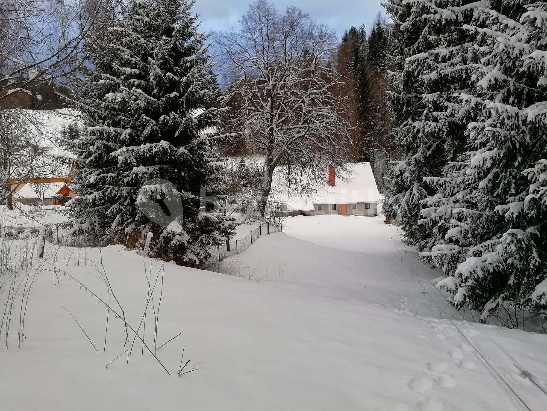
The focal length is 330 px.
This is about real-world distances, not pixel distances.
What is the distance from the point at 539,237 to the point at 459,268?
1349 millimetres

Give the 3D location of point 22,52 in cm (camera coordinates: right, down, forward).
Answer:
(-393, -238, 510)

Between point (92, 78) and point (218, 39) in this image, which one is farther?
point (218, 39)

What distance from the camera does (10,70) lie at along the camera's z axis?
5.41 metres

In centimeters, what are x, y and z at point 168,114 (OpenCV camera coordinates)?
(-292, -252, 906)

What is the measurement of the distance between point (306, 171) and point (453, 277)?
47.4ft

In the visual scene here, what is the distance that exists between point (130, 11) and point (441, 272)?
44.1 ft

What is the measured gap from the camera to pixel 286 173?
20.2 metres

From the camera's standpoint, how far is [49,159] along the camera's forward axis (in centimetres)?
661

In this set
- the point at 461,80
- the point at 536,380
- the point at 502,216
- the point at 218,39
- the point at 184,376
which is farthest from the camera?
the point at 218,39

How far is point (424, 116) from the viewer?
1016cm

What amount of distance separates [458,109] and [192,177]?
7017 millimetres

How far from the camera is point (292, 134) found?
19.0 m

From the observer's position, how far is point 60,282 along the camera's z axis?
15.4 ft

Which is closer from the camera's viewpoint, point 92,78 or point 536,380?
point 536,380

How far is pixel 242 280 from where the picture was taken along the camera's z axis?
6.46 metres

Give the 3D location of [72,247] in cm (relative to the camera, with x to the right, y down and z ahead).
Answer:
(-476, 99, 775)

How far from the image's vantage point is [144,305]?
4.10 m

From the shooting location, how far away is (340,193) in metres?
36.4

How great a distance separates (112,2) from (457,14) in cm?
831

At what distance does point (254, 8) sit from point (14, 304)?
64.9ft

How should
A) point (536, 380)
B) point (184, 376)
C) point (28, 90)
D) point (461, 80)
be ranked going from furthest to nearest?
point (461, 80) → point (28, 90) → point (536, 380) → point (184, 376)

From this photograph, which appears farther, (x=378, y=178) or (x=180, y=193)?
(x=378, y=178)
